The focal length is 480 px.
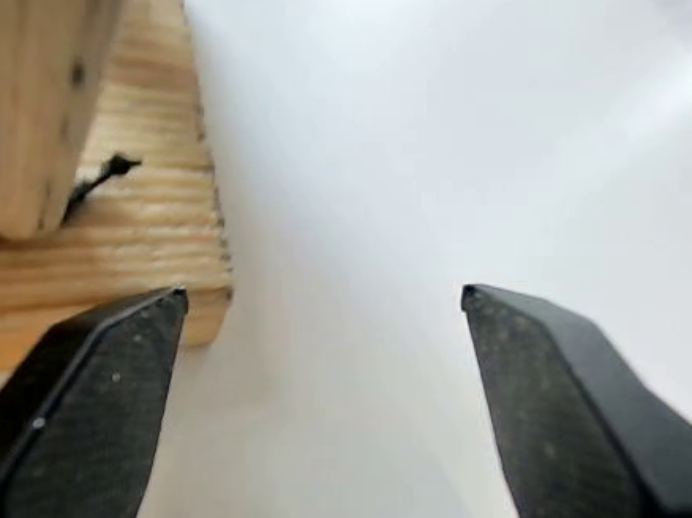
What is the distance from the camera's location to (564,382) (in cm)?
6.5

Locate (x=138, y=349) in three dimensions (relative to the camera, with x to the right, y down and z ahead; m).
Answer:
(-0.035, 0.015, 0.080)

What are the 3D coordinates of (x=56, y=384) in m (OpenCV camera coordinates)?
(-0.037, 0.016, 0.060)

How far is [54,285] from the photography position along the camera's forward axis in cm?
9.2

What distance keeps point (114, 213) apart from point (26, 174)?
0.026 m

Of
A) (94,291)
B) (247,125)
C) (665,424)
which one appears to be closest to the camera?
(665,424)

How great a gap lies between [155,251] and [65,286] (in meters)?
0.018

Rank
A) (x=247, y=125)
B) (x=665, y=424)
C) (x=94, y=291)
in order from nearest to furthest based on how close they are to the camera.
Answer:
1. (x=665, y=424)
2. (x=94, y=291)
3. (x=247, y=125)

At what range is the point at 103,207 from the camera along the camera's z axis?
0.333 feet

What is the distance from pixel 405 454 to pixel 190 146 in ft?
0.319

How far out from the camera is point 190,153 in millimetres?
117

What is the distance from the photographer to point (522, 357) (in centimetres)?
7.8

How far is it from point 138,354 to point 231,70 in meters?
0.117

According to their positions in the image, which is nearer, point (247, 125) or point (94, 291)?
point (94, 291)

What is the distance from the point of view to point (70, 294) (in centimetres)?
9.3

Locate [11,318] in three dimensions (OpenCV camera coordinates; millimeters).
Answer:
(-62, 11, 88)

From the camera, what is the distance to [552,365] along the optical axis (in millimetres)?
69

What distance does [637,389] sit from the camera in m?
0.062

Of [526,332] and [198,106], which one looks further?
[198,106]

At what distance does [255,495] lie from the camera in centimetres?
10.8

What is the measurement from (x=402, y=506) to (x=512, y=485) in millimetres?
49
